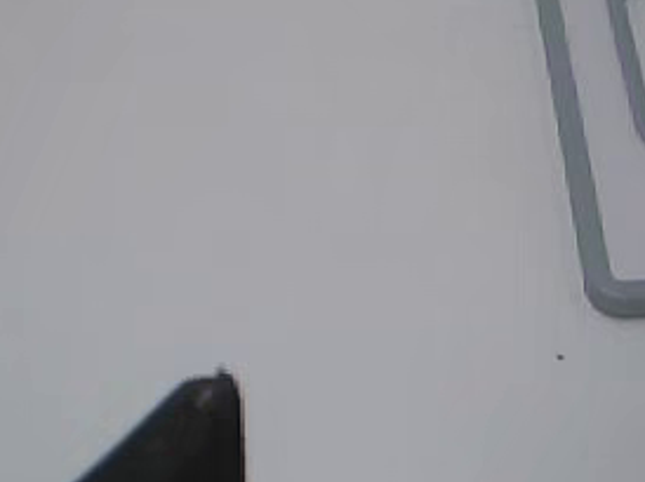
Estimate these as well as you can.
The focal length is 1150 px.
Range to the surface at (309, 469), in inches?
approximately 14.4 in

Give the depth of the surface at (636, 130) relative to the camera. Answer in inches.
approximately 16.7 in

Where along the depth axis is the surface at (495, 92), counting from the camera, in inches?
approximately 17.6 in

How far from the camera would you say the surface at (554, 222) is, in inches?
approximately 16.1 in

